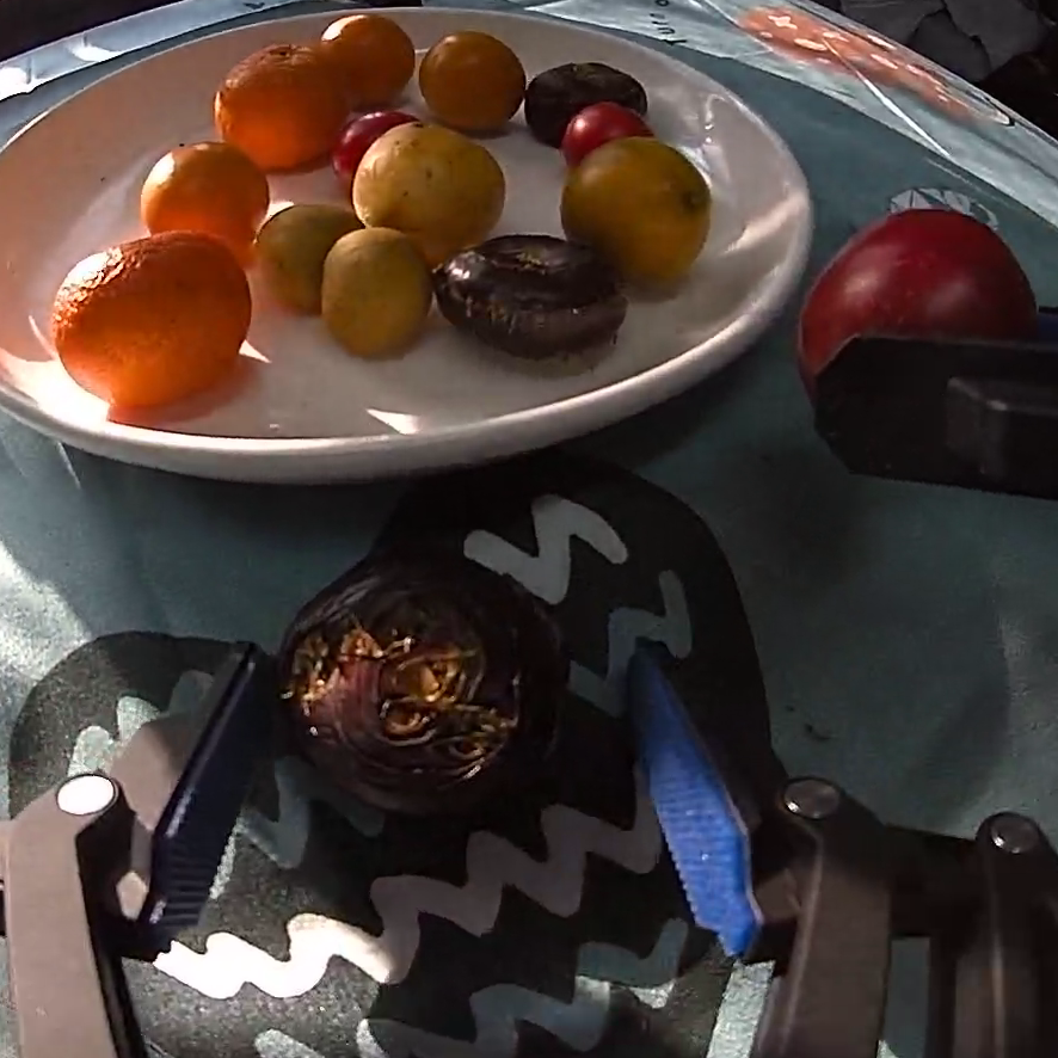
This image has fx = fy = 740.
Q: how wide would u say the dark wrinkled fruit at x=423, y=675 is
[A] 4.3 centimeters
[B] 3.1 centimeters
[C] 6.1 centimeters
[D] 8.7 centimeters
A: A
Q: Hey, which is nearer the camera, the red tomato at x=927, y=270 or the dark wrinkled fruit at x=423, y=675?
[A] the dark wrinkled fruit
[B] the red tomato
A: B
